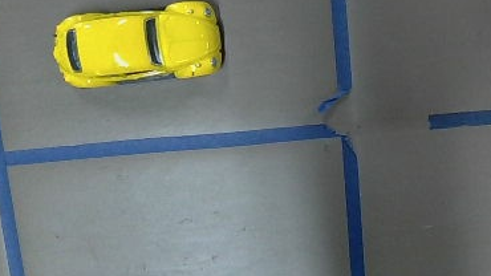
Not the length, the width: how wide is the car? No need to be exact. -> That'd be about 43 millimeters.
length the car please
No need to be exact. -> I'd say 106 millimeters.
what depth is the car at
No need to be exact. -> I'd say 379 millimeters.
